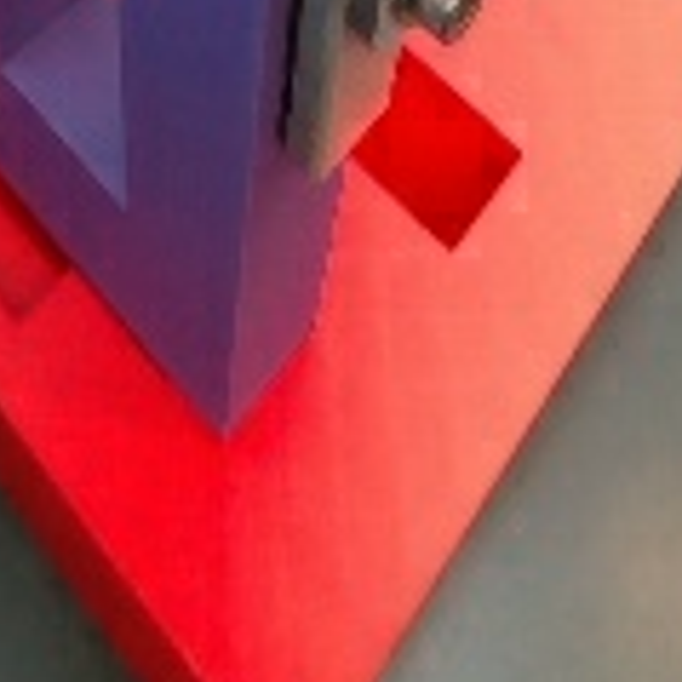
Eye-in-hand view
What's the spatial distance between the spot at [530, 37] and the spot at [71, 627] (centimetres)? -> 17.3 centimetres
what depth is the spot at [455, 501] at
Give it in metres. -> 0.201 metres
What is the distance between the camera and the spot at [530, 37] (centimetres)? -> 26.0 centimetres
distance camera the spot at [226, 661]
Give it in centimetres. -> 17.8 centimetres
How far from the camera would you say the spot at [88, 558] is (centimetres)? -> 19.6 centimetres
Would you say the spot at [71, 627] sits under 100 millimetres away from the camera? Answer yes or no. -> no
